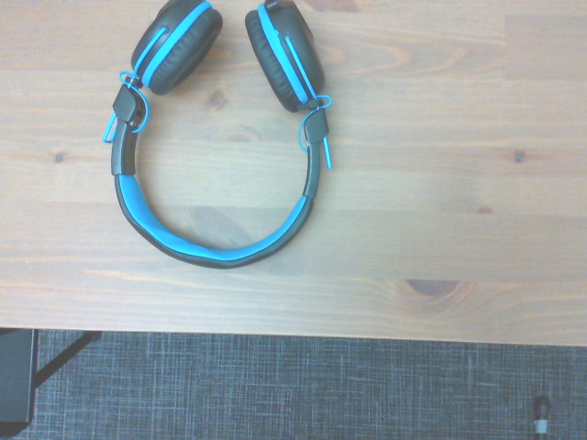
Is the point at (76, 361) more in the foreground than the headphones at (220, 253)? no
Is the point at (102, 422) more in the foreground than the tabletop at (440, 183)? no
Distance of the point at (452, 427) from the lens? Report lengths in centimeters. 110.4 cm
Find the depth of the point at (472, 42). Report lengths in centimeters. 40.6 cm
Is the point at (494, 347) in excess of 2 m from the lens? no
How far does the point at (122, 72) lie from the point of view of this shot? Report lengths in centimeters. 39.0 cm
